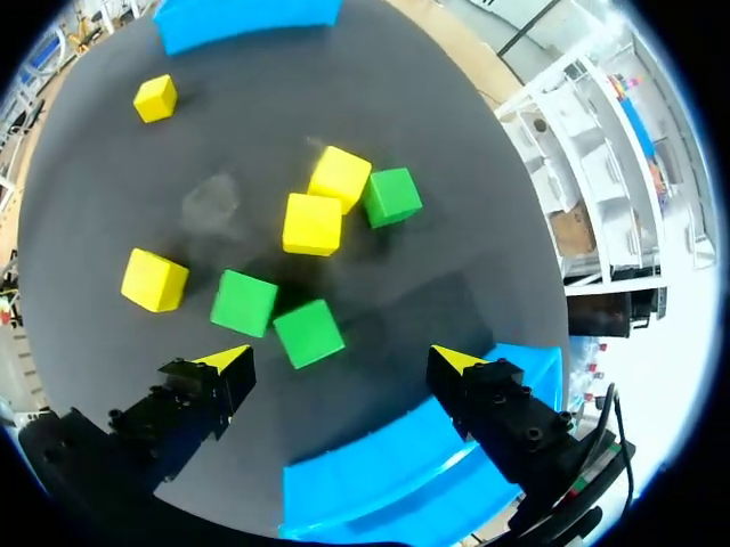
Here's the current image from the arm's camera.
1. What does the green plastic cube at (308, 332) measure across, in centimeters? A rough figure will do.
3 cm.
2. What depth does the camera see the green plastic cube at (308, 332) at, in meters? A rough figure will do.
0.12 m.
